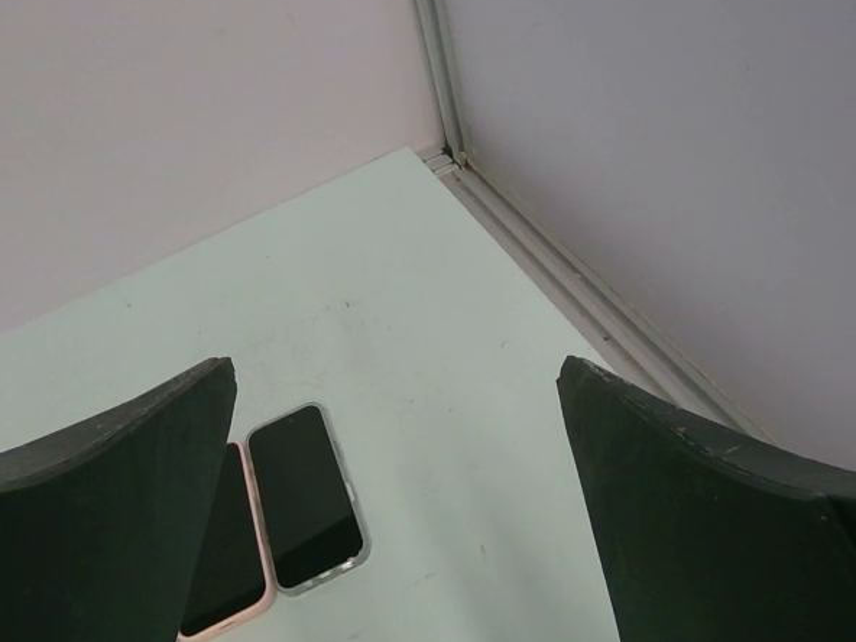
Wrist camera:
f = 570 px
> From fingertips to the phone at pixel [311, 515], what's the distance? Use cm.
33.2
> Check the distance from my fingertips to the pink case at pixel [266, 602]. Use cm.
33.4
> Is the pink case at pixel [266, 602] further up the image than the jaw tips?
no
